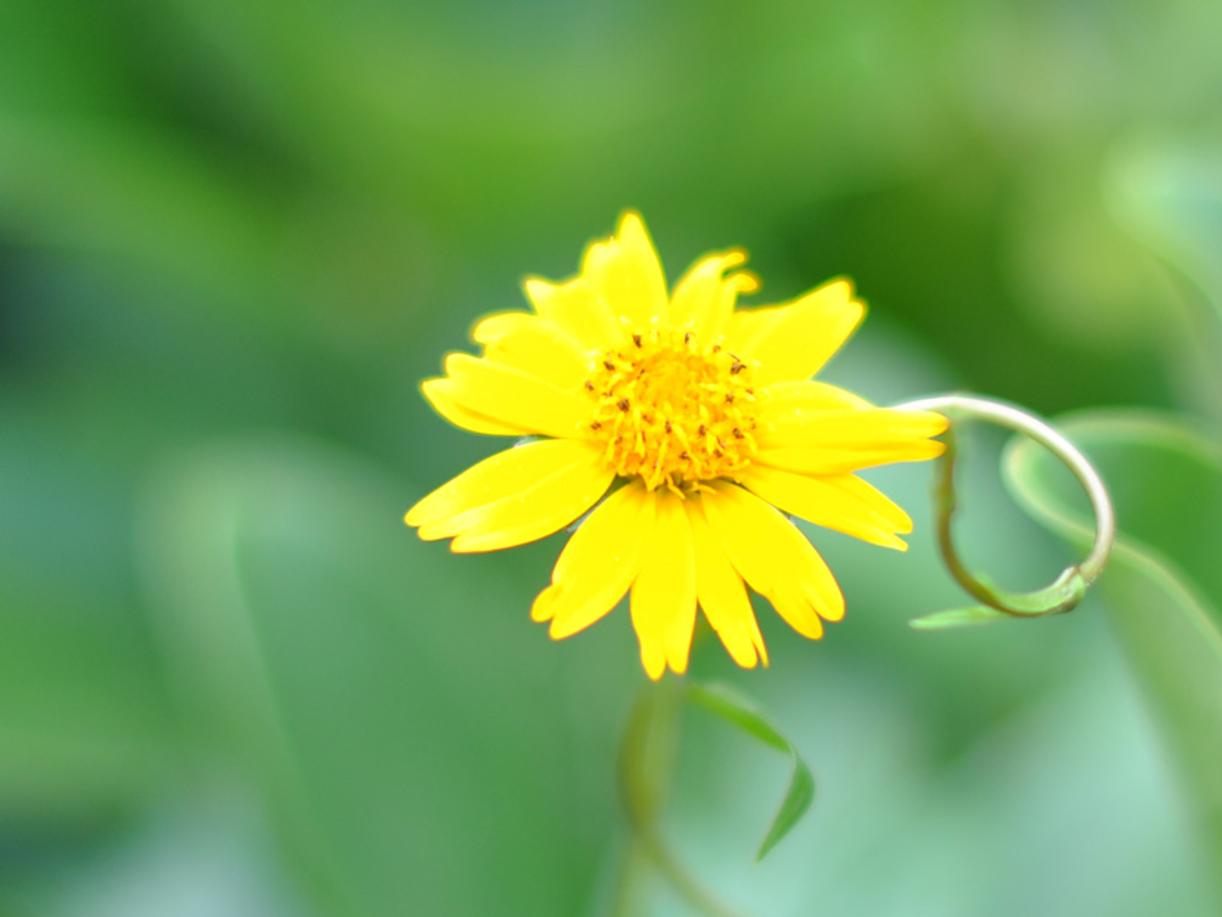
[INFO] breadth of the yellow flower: 2.4 cm.
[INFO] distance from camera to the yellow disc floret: 10.5 cm.
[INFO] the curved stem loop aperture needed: 1.1 cm.
